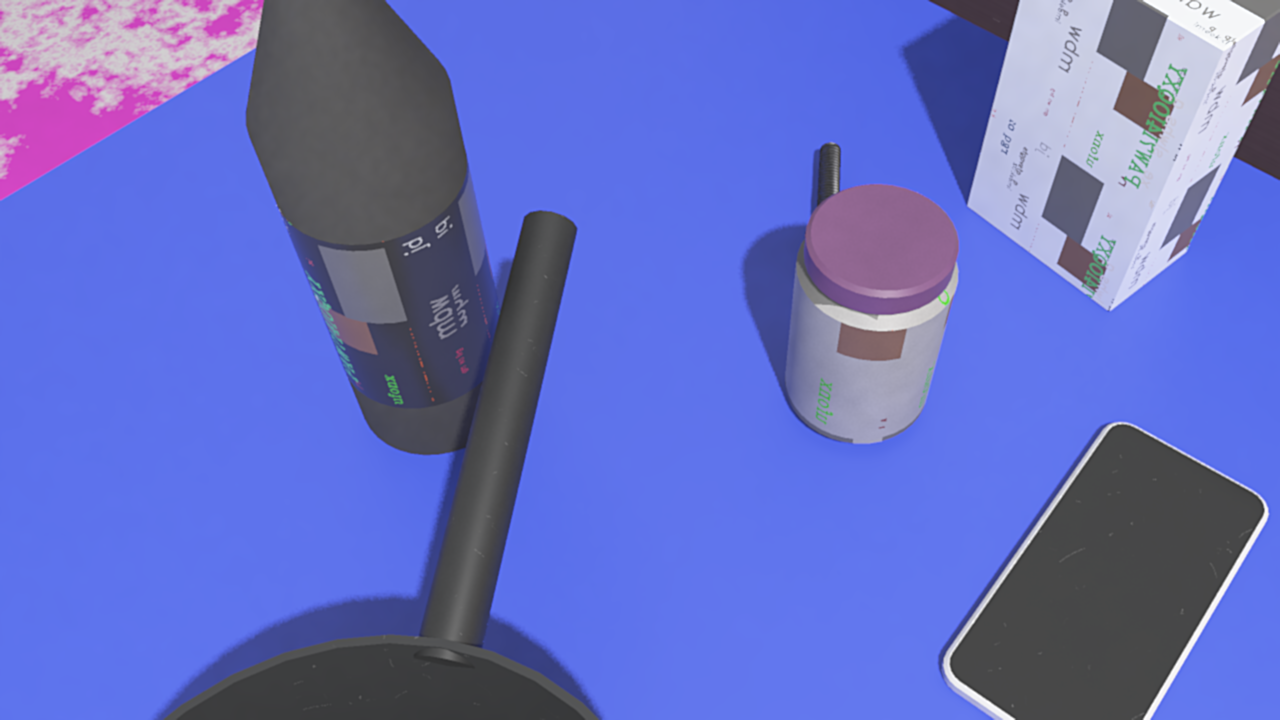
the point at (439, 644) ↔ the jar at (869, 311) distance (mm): 214
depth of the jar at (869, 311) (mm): 487
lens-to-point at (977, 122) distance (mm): 690
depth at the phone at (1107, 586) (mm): 512
